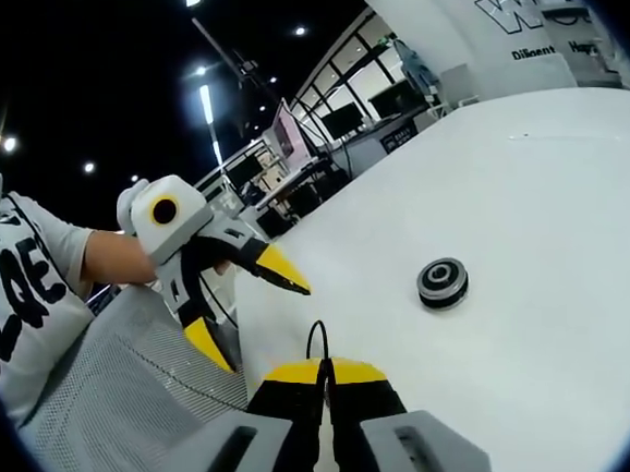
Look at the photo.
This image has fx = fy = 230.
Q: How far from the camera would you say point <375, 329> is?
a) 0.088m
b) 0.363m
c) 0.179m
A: c
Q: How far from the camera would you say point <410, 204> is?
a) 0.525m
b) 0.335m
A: b
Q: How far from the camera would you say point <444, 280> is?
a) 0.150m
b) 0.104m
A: a
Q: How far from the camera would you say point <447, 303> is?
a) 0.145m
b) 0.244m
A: a
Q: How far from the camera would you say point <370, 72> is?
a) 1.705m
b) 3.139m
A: b
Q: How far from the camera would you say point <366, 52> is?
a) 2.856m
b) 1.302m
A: a
